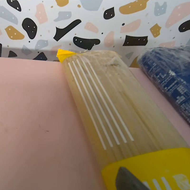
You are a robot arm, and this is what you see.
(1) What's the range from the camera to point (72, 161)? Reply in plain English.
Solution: 0.148 m.
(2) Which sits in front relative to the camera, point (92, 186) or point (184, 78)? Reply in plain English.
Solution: Point (92, 186) is closer.
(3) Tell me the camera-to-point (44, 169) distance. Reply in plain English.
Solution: Somewhere near 0.135 m.
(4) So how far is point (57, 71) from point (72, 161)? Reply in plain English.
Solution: Somewhere around 0.117 m.
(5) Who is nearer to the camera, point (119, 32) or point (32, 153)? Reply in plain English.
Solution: It's point (32, 153).
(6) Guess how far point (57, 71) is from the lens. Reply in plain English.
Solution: Somewhere near 0.220 m.
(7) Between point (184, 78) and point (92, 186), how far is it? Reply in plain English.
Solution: It comes to 0.154 m.
